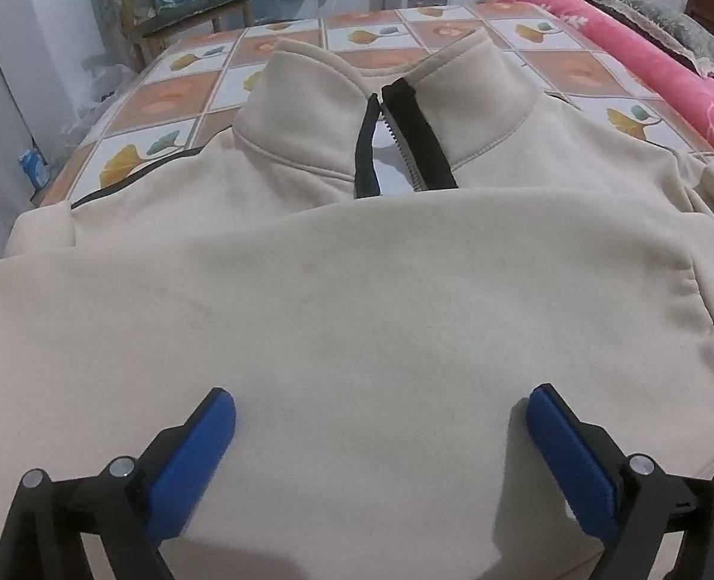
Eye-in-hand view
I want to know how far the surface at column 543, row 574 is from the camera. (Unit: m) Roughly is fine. The distance from the camera to the surface at column 543, row 574 is 0.07 m.
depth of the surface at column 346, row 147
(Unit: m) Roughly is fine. The estimated depth of the surface at column 346, row 147 from the camera is 0.16 m.
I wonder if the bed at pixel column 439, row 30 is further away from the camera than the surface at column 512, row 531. yes
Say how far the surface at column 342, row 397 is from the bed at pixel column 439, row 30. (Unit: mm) The real-world distance between the surface at column 342, row 397 and the bed at pixel column 439, row 30 is approximately 405 mm.
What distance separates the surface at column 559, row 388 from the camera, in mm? From where the picture was taken, the surface at column 559, row 388 is about 110 mm away.
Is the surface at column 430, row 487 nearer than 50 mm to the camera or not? no
